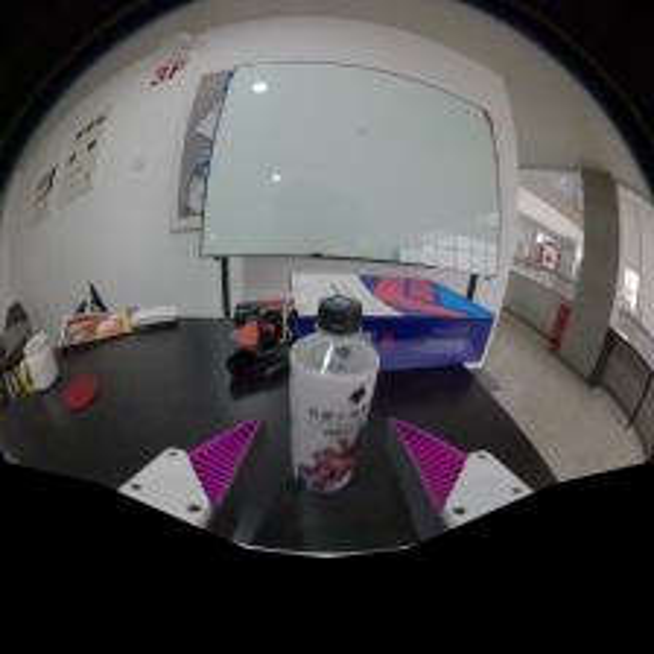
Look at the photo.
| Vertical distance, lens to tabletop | 245 millimeters. |
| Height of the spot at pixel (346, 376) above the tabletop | 150 millimeters. |
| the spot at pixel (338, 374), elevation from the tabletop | 151 millimeters. |
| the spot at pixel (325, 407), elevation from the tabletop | 126 millimeters. |
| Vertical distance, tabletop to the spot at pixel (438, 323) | 93 millimeters. |
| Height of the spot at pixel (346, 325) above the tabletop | 179 millimeters. |
